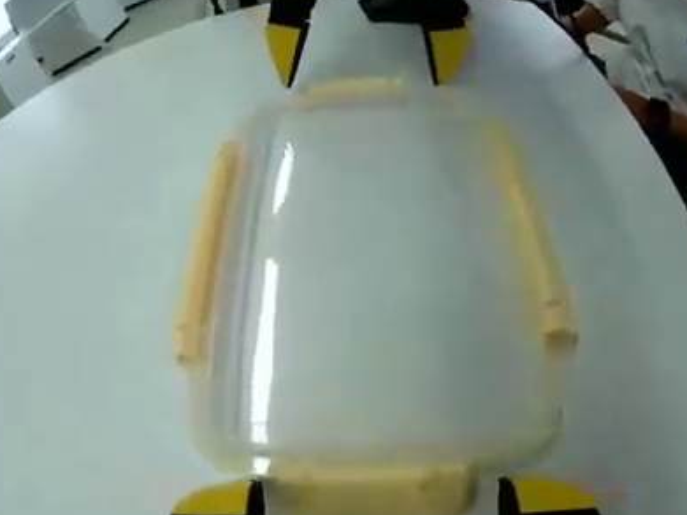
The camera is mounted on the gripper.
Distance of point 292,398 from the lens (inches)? About 5.0 inches from the camera.
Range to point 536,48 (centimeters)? I'd say 24.9 centimeters.
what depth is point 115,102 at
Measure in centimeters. I'd estimate 27.8 centimeters.
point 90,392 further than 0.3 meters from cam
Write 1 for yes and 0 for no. 0
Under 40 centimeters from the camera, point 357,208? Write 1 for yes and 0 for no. 1
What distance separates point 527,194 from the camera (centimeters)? Maybe 16.0 centimeters.
